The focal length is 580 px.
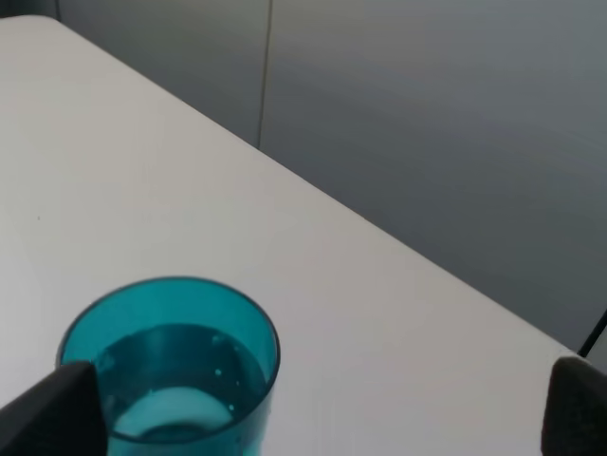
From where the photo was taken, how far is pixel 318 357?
11.68 inches

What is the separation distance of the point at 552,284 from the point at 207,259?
0.902 ft

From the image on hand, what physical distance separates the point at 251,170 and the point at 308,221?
6.6cm

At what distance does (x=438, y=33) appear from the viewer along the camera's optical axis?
1.404 ft

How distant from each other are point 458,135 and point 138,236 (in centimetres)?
25.5

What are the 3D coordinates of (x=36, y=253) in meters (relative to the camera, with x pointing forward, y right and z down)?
(0.326, -0.151, 0.013)

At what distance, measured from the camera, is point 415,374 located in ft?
0.975

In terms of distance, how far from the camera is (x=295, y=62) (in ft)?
1.753

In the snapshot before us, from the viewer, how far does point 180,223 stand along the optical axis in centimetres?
36.0

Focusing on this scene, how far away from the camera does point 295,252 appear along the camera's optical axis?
0.357 m

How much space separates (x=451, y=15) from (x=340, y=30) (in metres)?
0.102

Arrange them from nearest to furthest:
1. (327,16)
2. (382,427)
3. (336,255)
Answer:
(382,427) → (336,255) → (327,16)

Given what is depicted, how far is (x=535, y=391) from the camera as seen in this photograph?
0.300 m

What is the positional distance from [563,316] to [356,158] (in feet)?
0.722

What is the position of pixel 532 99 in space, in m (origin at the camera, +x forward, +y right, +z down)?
(0.402, 0.156, -0.090)

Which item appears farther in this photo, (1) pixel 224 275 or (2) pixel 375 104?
(2) pixel 375 104

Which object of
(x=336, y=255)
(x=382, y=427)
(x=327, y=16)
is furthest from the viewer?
(x=327, y=16)

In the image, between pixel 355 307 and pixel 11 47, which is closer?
pixel 355 307

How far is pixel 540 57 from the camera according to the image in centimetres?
38.8

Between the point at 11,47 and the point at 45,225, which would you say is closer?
the point at 45,225

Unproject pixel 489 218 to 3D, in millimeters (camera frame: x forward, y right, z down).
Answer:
(465, 147, -9)

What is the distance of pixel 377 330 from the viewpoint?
0.318 metres

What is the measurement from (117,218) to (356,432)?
193mm
